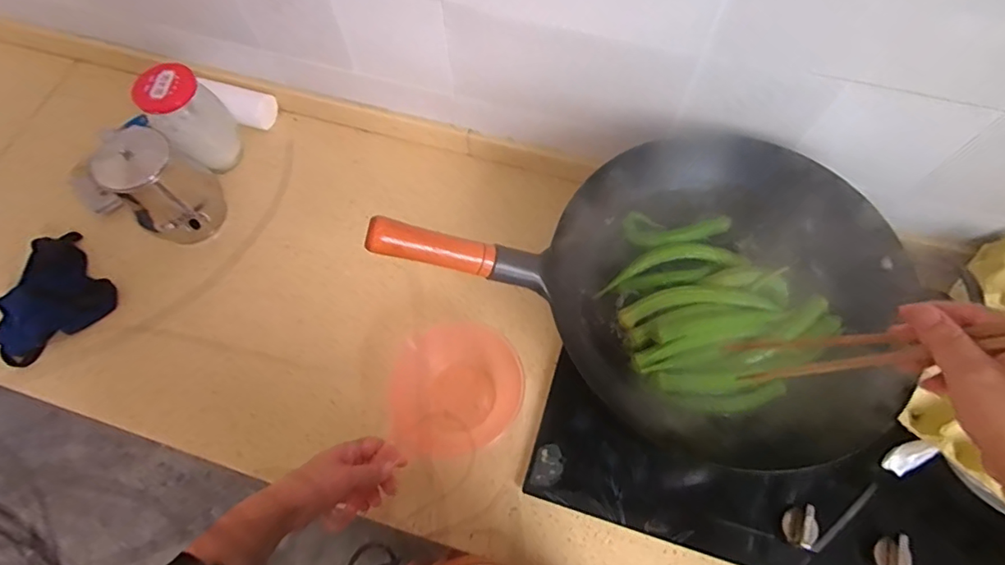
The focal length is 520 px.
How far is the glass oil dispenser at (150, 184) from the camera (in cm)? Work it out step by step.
Endpoints: (97, 147), (213, 236)
Real size ~ 20.9 cm
Apparent size = sqrt((213 - 97)**2 + (236 - 147)**2) = 146 px
Depth = focal length * real size / apparent size = 520 * 20.9 / 146 = 74.4 cm
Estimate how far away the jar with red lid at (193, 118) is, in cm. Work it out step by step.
Endpoints: (142, 72), (235, 165)
Real size ~ 20.4 cm
Apparent size = sqrt((235 - 142)**2 + (165 - 72)**2) = 132 px
Depth = focal length * real size / apparent size = 520 * 20.4 / 132 = 80.4 cm
